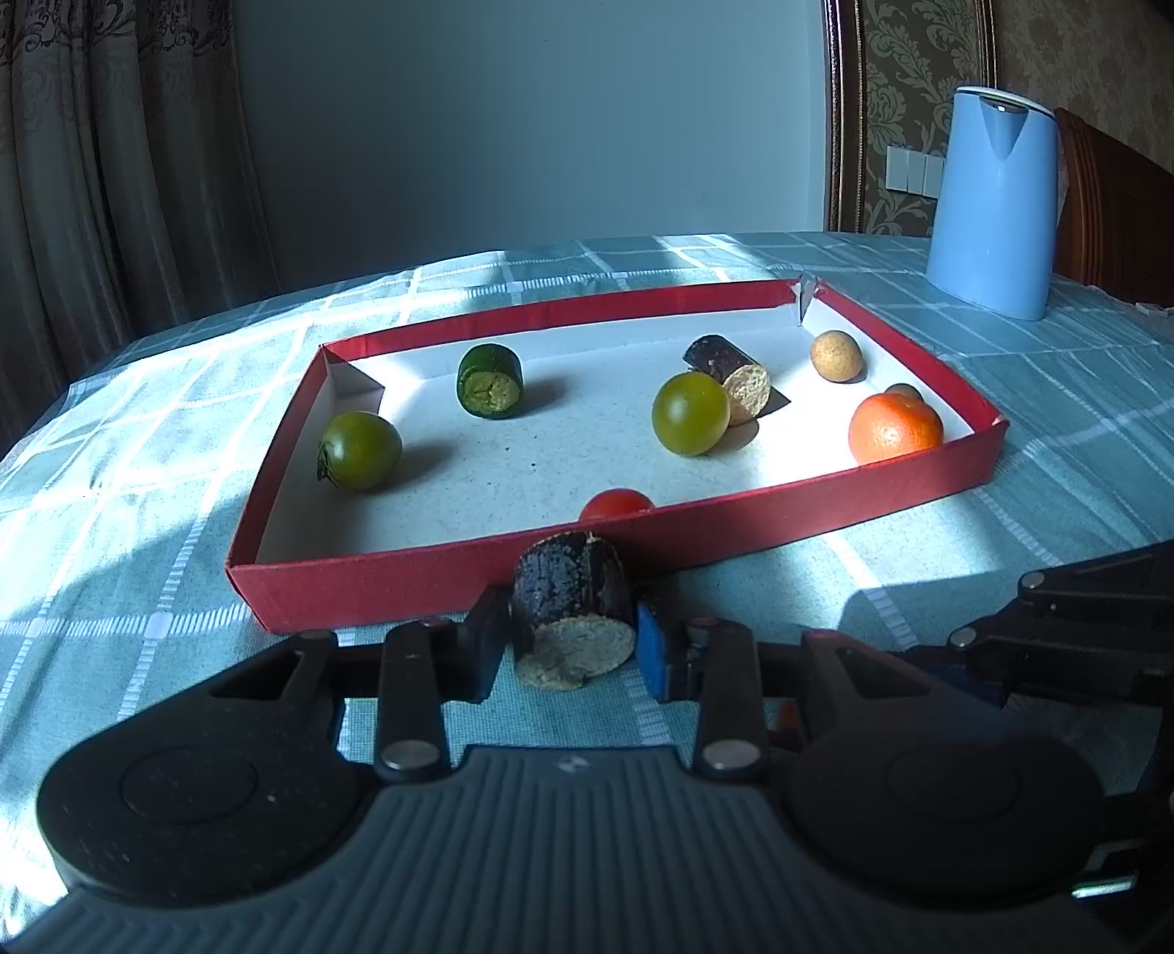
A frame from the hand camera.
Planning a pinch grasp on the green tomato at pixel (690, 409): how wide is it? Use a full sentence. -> The physical width of the green tomato at pixel (690, 409) comes out to 0.035 m.
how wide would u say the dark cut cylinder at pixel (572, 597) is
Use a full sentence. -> The dark cut cylinder at pixel (572, 597) is roughly 0.031 m across.
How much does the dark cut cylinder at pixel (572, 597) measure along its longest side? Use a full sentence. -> The estimated length of the dark cut cylinder at pixel (572, 597) is 0.044 m.
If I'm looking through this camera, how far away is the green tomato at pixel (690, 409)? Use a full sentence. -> The green tomato at pixel (690, 409) is at a depth of 0.220 m.
